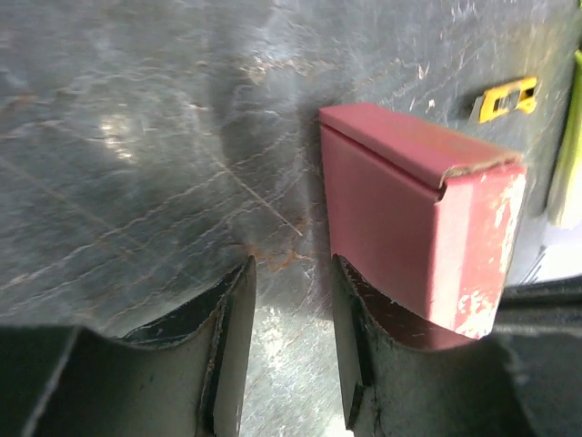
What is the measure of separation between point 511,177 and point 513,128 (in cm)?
30.8

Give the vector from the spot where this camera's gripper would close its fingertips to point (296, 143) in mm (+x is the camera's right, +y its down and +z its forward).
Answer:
(2, -51, 1)

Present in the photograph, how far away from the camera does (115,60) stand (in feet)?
0.312

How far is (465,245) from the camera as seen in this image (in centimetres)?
9.7

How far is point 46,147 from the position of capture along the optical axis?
0.296 ft

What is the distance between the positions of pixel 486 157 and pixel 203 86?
0.086m

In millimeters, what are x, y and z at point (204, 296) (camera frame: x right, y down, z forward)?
(-26, 21, 99)

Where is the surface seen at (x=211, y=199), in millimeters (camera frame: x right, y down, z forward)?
(-31, -7, 129)

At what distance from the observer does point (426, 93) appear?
0.211 meters

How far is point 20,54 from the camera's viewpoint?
3.21 inches

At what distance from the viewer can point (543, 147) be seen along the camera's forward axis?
1.474 feet

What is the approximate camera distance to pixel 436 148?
0.100 m

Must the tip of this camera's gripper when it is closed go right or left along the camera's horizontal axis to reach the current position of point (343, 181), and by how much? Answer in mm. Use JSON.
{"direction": "right", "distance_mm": 21}

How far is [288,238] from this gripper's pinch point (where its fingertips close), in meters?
0.019

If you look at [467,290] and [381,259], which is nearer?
[467,290]

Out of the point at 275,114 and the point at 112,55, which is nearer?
the point at 112,55

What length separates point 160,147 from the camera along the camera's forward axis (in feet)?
0.364

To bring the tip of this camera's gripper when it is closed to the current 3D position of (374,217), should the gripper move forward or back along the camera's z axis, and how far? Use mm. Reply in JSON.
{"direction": "back", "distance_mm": 25}

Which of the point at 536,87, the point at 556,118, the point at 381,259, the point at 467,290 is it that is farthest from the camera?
the point at 556,118

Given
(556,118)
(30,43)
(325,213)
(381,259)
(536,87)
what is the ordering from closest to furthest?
(30,43) < (381,259) < (325,213) < (536,87) < (556,118)

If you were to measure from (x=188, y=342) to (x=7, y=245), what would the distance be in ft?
0.206

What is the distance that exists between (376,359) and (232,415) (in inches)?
2.05

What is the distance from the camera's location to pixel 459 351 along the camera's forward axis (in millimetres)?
41

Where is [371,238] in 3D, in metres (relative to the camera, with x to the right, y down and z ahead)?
(0.028, 0.007, 0.132)

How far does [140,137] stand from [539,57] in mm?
381

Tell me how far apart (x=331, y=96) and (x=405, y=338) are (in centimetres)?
11.7

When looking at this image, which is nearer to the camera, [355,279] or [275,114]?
[355,279]
